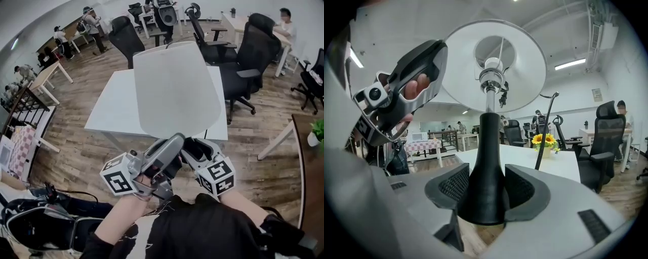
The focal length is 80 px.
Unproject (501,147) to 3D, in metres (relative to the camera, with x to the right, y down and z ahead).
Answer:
(0.174, 0.249, 0.917)

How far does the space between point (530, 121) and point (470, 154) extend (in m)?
4.281

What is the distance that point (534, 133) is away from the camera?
352.1 centimetres

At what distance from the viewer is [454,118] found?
16.779ft

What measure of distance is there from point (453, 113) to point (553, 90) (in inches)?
238.38

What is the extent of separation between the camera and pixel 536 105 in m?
3.631

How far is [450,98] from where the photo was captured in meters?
3.084

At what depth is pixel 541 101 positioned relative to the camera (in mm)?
3378

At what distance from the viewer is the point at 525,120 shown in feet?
13.990

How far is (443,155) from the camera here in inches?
110.41

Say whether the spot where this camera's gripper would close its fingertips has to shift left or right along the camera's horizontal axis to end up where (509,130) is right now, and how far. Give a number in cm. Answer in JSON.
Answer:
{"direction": "right", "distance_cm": 45.9}

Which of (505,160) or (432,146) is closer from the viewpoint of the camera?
(505,160)

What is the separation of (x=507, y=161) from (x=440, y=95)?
350.8cm

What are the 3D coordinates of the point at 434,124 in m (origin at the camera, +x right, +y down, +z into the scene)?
(-4.212, -0.243, 5.436)

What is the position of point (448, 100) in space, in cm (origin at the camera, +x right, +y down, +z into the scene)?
(-167.3, -114.5, 303.7)

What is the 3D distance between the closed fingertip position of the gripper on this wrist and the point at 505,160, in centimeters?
48.5

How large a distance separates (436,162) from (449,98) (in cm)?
261.9

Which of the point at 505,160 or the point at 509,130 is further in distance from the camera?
the point at 509,130

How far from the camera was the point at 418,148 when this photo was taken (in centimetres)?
146.8

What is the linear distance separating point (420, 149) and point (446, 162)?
40.58 inches

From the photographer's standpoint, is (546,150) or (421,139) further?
(421,139)

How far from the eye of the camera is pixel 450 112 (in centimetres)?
518.6

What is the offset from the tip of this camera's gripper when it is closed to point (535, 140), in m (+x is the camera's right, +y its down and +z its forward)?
(0.360, 0.047, 0.393)

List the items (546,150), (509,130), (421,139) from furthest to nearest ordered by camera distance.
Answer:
(421,139) → (509,130) → (546,150)

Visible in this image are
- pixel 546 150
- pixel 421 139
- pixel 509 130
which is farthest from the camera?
pixel 421 139

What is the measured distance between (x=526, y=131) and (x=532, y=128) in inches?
22.62
